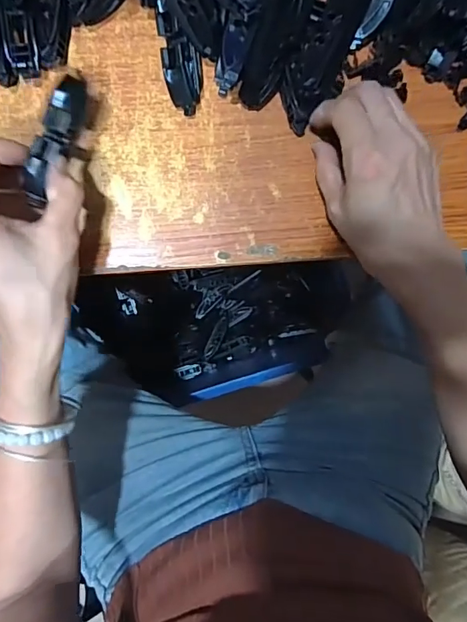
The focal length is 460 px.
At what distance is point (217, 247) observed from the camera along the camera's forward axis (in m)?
0.32

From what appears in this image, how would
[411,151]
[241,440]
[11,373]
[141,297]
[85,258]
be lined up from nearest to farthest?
[411,151] < [11,373] < [85,258] < [241,440] < [141,297]

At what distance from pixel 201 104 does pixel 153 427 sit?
31.5 cm

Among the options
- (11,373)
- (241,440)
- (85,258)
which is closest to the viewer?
(11,373)

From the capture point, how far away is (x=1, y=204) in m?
0.29

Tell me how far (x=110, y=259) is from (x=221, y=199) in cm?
8.7

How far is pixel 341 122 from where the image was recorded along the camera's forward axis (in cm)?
26.5

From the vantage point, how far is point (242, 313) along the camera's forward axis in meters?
0.74

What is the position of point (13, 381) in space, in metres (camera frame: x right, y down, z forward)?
(-0.133, 0.043, 0.278)

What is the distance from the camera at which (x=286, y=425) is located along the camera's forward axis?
1.584 ft

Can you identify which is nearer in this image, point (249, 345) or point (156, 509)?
point (156, 509)

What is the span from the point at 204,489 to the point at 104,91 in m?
0.34

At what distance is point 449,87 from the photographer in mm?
326

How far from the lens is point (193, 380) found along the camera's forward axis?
0.71 metres

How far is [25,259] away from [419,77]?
0.943ft

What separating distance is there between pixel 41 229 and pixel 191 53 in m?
0.15

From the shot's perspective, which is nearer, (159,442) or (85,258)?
(85,258)

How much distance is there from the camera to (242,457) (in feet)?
1.50

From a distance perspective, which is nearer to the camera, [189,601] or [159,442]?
[189,601]

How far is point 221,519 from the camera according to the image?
1.235 ft

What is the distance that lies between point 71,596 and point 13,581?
0.171 ft

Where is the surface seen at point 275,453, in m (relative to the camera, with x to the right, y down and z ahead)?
(0.042, 0.142, 0.458)

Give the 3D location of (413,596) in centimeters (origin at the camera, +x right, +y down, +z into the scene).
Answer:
(14.4, 22.8, 36.6)
